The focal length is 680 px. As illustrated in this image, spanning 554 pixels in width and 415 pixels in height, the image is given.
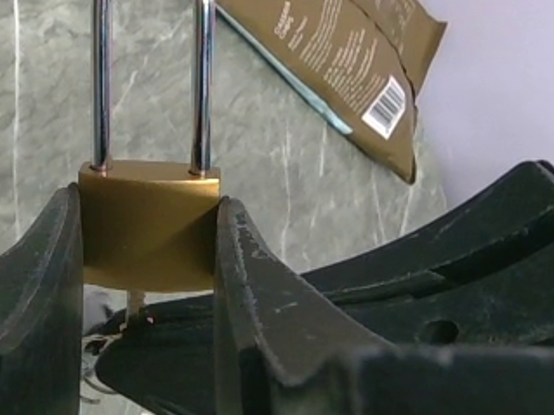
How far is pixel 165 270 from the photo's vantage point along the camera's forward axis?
13.9 cm

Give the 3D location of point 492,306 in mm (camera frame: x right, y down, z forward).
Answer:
(47, 21, 160)

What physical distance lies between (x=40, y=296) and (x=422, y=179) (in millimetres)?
630

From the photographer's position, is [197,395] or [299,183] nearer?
[197,395]

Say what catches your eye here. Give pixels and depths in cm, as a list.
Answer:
- brass padlock (148, 214): 13.6 cm

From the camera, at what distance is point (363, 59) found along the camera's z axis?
555mm

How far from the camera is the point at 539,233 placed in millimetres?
172

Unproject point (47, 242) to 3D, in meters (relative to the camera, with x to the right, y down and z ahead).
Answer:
(-0.037, 0.006, 0.108)

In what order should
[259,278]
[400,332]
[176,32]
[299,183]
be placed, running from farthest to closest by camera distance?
[299,183] → [176,32] → [400,332] → [259,278]

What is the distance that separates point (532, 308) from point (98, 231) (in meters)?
0.094

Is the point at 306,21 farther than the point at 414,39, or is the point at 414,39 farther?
the point at 414,39

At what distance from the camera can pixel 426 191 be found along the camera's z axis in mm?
693

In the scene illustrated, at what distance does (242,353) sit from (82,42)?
35.3 centimetres

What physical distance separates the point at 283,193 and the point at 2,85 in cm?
23.7

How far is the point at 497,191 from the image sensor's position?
18.1 cm

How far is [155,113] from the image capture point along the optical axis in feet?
1.402

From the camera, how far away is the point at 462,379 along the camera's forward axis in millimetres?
35

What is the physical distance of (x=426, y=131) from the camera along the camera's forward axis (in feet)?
2.477
